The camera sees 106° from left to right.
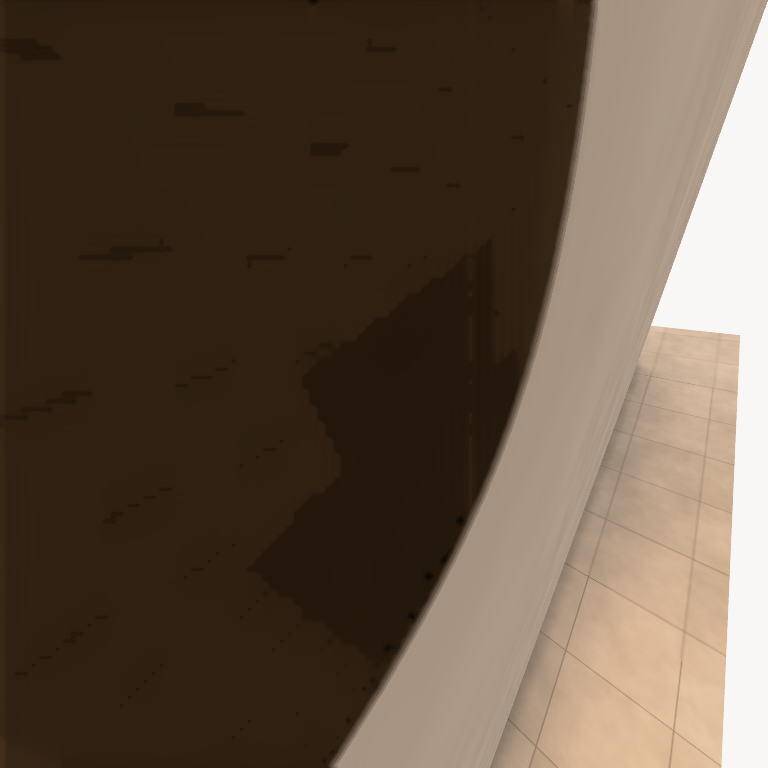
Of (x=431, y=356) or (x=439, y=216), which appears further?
(x=431, y=356)

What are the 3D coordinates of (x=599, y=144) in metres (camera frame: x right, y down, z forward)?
(0.012, -0.013, 0.016)

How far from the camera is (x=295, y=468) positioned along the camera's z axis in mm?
84

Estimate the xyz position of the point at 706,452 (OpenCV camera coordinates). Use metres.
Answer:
(1.690, 0.359, 1.516)

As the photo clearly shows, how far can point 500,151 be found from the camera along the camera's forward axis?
4.69 inches

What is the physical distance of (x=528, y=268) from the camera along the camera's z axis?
177mm

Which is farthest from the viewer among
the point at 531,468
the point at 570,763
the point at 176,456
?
the point at 570,763

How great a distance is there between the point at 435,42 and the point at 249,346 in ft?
0.322

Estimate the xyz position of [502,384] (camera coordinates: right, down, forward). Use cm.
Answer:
(8.2, 0.0, 20.0)

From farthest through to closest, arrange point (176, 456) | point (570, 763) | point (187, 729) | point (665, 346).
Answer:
point (665, 346) → point (570, 763) → point (187, 729) → point (176, 456)

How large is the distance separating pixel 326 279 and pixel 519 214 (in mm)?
127

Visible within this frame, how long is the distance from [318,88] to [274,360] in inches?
2.31

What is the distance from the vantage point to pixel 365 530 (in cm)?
12.0

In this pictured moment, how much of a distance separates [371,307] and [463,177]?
0.209 ft

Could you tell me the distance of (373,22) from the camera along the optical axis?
66 mm

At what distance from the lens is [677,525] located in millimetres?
1302

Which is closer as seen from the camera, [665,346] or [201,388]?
[201,388]

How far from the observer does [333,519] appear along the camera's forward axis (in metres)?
0.103

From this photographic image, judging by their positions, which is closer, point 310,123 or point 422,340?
point 310,123

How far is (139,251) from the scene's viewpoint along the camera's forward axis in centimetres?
4.7

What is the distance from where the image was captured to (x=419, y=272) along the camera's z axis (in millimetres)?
102

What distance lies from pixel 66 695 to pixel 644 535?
1.860 meters

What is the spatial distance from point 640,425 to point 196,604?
2.289 meters
